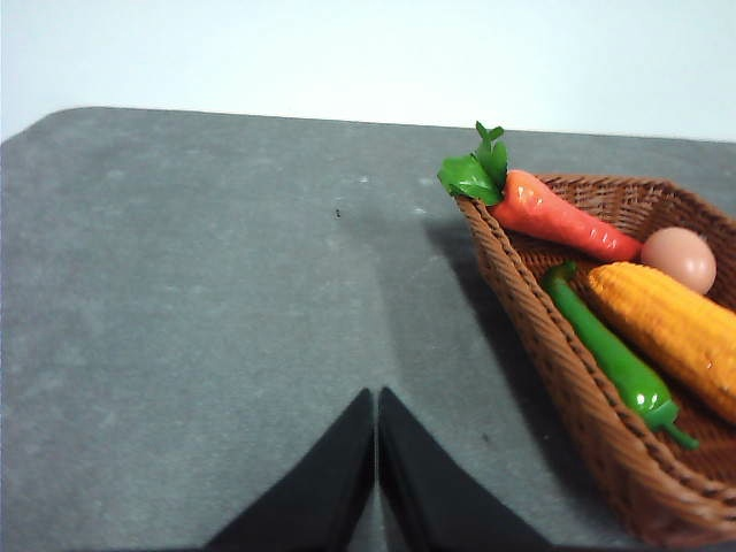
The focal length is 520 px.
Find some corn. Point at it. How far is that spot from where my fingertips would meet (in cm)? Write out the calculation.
Where the fingertips would meet: pixel (380, 402), depth ≈ 12.3 cm
Corn: pixel (674, 321), depth ≈ 28.5 cm
Forward = object depth - fingertip depth = 28.5 - 12.3 = 16.2 cm
Right of the fingertips ≈ 16.1 cm
Down from the fingertips ≈ -0.5 cm
Total distance = √(forward² + right² + down²) = √(16.2² + 16.1² + (-0.5)²) = 22.8 cm
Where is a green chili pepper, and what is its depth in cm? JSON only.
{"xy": [611, 352], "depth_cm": 27.0}
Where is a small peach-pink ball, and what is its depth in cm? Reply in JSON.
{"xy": [681, 255], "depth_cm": 35.5}
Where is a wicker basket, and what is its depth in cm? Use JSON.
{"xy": [575, 368], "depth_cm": 22.6}
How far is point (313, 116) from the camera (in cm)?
71.8
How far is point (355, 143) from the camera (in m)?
0.645
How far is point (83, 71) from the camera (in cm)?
65.9
